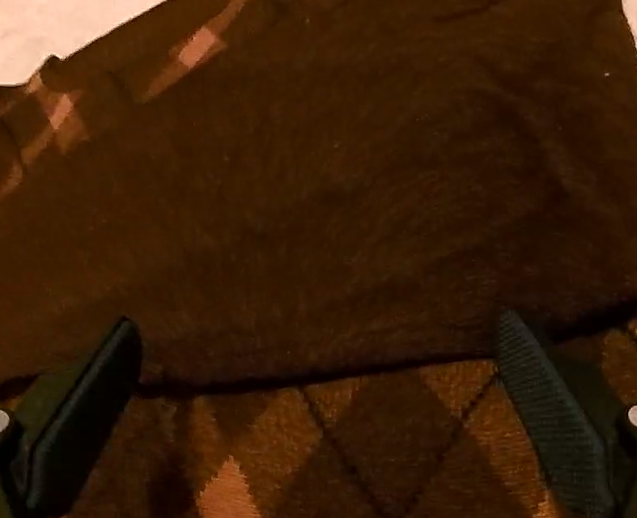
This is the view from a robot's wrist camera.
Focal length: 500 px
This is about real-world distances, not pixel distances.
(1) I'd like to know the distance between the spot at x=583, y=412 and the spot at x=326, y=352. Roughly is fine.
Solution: About 3 inches.
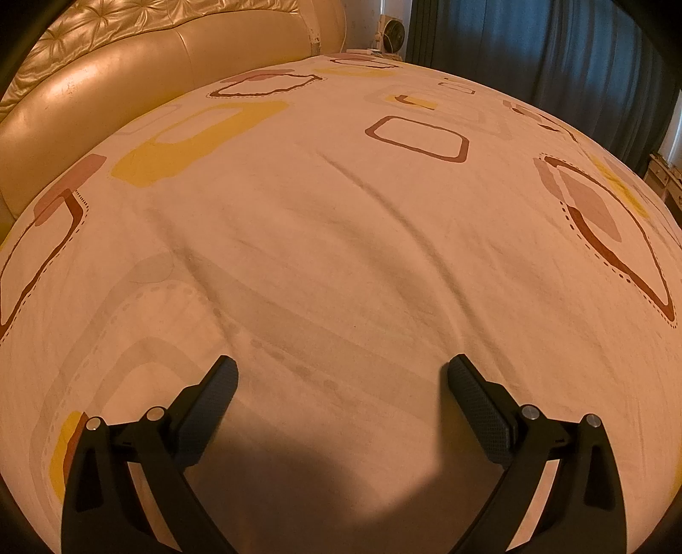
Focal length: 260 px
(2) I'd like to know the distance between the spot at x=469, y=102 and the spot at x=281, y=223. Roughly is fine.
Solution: About 21 inches.
